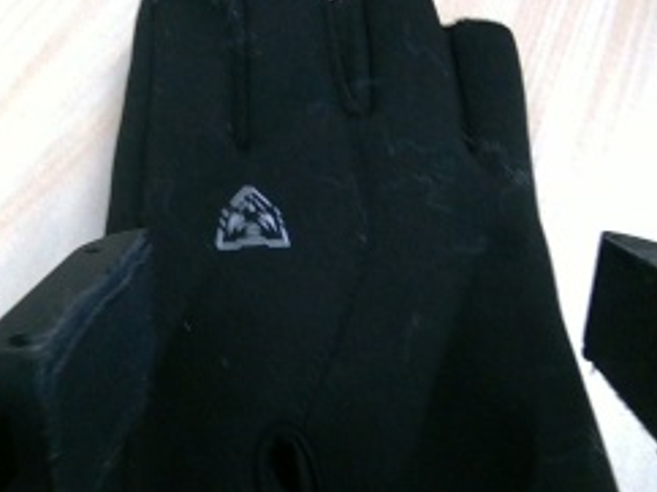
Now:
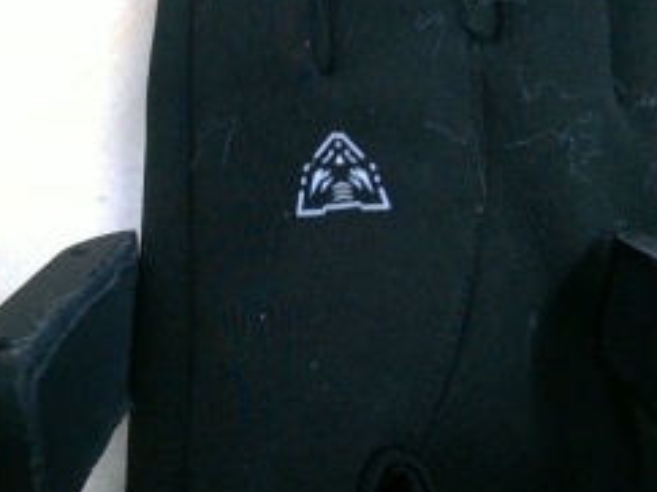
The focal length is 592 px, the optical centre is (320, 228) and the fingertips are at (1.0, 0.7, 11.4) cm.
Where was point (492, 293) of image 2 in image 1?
[368, 304]
